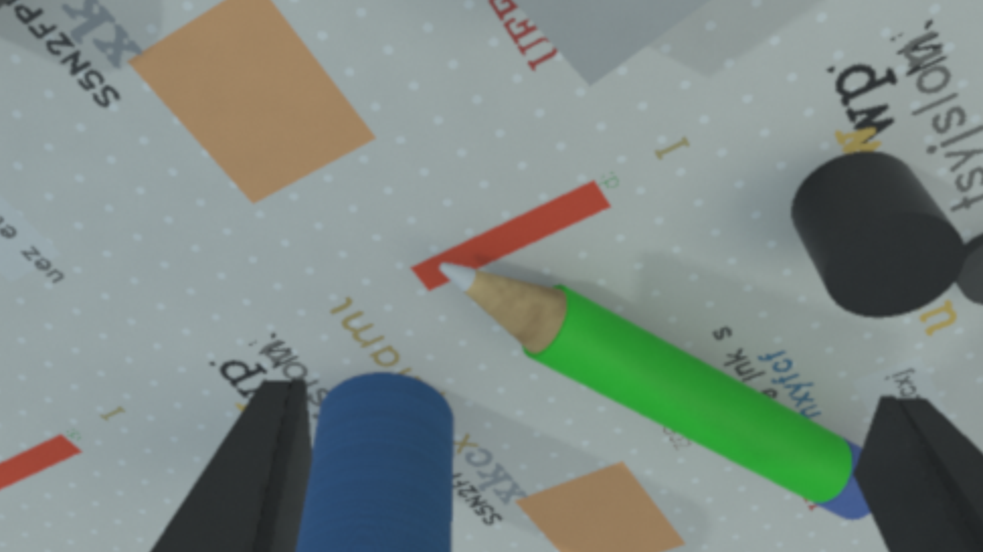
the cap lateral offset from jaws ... 5.9 centimetres to the right
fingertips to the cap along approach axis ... 5.1 centimetres
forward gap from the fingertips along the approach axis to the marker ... 5.8 centimetres
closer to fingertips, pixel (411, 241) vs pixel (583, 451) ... Pixel (411, 241)
